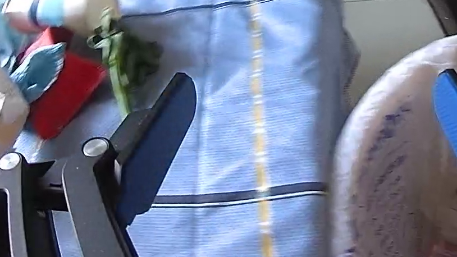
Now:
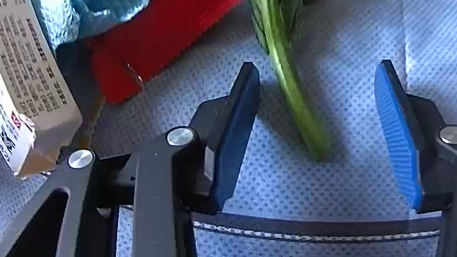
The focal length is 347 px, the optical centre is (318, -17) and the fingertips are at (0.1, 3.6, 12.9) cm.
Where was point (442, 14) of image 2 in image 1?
[237, 66]
